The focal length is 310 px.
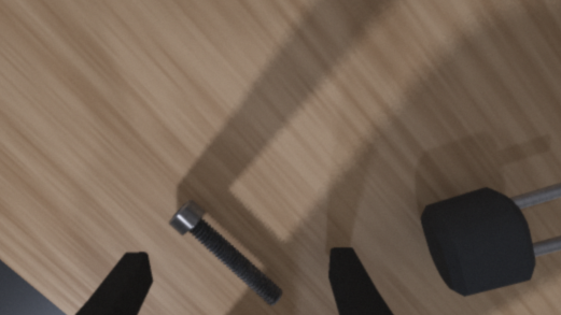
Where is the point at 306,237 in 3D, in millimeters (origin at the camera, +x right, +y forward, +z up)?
(10, 124, -32)

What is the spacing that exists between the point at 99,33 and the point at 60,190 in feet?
0.210

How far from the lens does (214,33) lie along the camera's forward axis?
4.17 inches

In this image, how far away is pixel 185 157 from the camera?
0.117 meters

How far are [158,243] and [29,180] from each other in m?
0.057

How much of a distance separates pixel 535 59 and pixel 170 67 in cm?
11.9

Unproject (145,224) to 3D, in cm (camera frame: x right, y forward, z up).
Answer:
(-5.5, 12.6, -2.7)

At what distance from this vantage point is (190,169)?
11.9 centimetres

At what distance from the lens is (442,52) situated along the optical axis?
10.4cm

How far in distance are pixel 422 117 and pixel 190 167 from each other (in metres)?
0.085

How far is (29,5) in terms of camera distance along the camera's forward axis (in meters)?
0.106

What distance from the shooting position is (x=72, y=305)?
0.454ft

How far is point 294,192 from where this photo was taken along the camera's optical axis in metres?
0.119

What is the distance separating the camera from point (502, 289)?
4.93 inches
